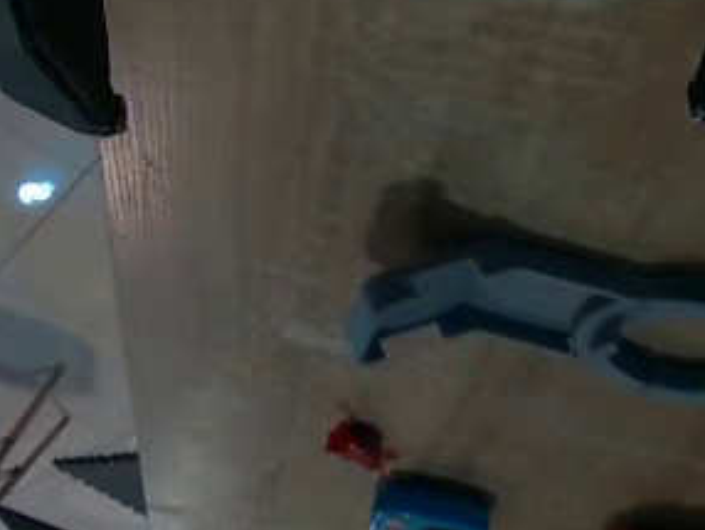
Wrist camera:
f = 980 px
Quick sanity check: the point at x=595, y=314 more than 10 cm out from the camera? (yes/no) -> Yes.
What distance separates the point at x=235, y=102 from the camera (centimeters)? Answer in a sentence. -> Along the camera's viewing axis, the point at x=235, y=102 is 26.8 cm out.
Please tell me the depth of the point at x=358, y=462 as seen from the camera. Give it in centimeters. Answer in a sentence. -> Seen from the camera, the point at x=358, y=462 lies at a depth of 46.0 cm.
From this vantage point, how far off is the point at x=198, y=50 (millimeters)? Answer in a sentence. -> Along the camera's viewing axis, the point at x=198, y=50 is 252 mm out.
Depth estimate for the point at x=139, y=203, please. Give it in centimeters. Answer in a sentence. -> The distance from the camera to the point at x=139, y=203 is 32.0 cm.
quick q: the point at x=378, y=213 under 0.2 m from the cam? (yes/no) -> No.
